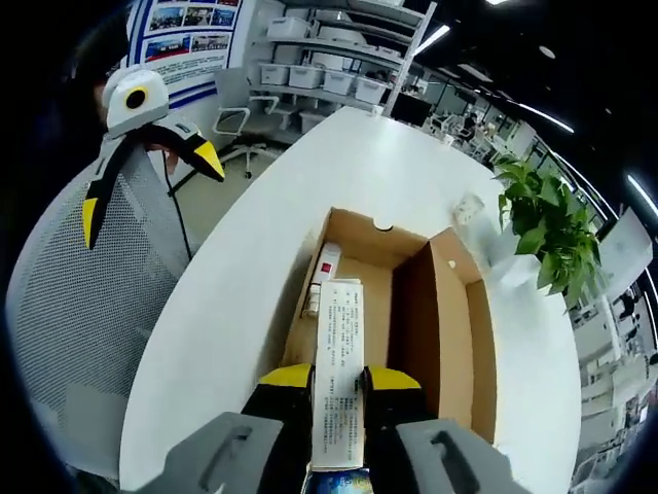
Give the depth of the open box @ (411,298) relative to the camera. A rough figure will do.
Roughly 29 cm from the viewpoint.
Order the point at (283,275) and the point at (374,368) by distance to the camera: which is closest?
It looks like the point at (374,368) is nearer.
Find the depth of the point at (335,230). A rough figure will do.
Roughly 31 cm.
